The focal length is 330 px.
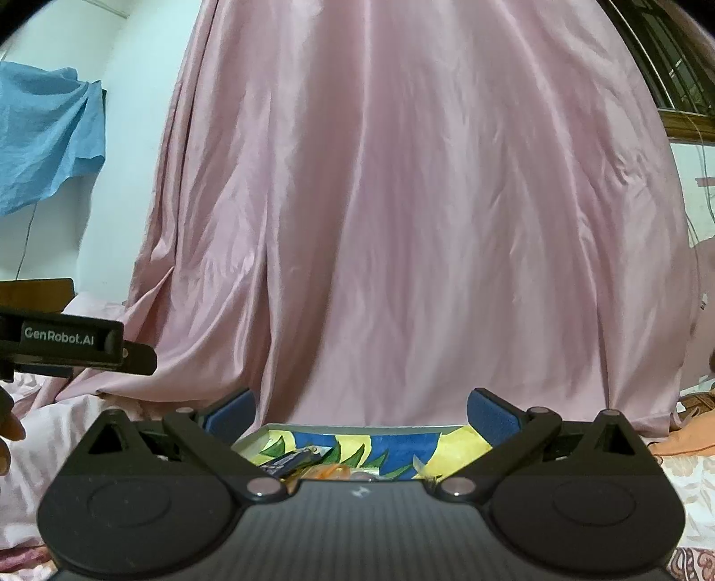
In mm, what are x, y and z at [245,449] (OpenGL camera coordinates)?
(-170, -203, -430)

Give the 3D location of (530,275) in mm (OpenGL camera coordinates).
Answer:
(260, 54, -462)

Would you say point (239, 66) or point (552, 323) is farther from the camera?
point (239, 66)

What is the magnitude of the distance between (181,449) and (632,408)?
626 millimetres

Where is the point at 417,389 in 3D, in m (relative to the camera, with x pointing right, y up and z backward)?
(0.089, -0.127, -0.515)

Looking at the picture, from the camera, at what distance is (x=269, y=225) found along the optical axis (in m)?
0.496

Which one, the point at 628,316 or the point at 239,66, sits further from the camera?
the point at 239,66

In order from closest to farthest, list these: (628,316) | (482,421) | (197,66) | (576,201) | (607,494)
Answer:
1. (607,494)
2. (482,421)
3. (628,316)
4. (576,201)
5. (197,66)

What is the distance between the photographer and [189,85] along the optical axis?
0.543 metres

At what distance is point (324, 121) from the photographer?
0.519 m

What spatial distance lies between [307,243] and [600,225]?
1.653ft

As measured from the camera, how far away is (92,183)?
1.016m

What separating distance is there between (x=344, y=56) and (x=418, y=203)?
14.70 inches

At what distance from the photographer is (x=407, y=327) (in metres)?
0.521

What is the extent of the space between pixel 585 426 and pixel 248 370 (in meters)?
0.502

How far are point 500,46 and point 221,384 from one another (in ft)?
2.540

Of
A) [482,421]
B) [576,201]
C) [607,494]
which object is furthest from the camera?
[576,201]

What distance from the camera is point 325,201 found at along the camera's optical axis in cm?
55.8

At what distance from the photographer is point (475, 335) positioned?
0.485 meters

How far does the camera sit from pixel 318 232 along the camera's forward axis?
0.551 metres

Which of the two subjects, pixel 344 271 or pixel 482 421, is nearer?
pixel 482 421

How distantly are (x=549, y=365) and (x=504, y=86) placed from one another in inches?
18.70

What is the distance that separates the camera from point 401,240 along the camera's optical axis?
0.525 meters
